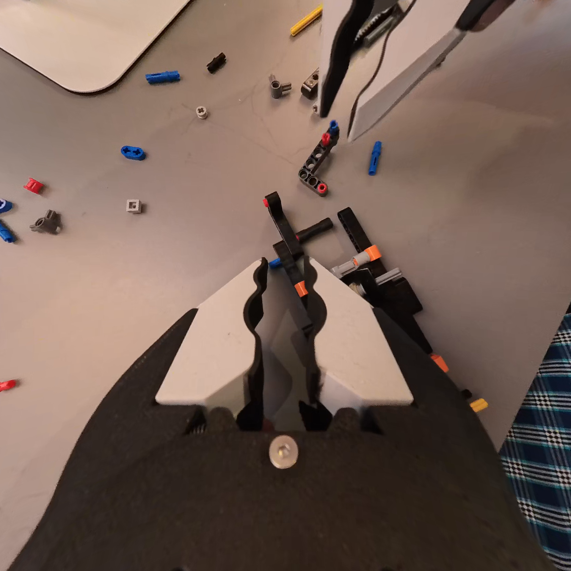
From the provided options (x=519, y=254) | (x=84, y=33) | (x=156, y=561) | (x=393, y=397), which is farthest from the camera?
(x=84, y=33)

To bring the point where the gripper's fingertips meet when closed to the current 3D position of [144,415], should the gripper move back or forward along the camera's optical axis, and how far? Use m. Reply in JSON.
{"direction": "back", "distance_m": 0.092}

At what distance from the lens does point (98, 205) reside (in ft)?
0.543

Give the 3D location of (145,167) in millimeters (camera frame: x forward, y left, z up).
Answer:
(170, 99, 84)

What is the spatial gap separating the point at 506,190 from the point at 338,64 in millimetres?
144

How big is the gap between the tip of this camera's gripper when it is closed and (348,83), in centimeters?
14.9

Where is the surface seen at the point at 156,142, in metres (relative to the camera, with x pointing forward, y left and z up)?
(0.173, 0.093, 0.103)

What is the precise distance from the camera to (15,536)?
0.134 meters

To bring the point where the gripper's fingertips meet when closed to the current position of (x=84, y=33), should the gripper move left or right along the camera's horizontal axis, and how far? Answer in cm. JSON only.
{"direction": "left", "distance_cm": 15.3}

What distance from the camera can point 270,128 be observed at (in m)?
0.176

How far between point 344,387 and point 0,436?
0.210 metres

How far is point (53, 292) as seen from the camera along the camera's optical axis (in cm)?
15.6

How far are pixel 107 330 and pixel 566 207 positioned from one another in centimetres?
32.1

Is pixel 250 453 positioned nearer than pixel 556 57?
Yes

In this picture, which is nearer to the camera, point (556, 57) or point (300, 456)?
point (300, 456)

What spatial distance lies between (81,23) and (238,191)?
0.184 meters

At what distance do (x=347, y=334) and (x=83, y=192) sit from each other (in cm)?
20.0

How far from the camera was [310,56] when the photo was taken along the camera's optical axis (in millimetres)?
185

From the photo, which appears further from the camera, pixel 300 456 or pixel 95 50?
pixel 95 50

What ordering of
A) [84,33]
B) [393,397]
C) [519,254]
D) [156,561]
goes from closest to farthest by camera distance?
[156,561]
[393,397]
[519,254]
[84,33]

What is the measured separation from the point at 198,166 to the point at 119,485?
0.178m

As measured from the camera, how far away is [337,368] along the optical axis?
0.070 meters

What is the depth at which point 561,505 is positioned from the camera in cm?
13.5

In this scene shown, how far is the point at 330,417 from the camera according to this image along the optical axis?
145 millimetres

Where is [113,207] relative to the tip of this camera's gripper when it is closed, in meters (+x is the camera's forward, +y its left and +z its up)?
(0.014, 0.119, 0.038)

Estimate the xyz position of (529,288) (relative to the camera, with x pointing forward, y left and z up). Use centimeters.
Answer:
(15.9, -16.1, -0.2)

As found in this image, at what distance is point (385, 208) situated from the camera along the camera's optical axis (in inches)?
6.57
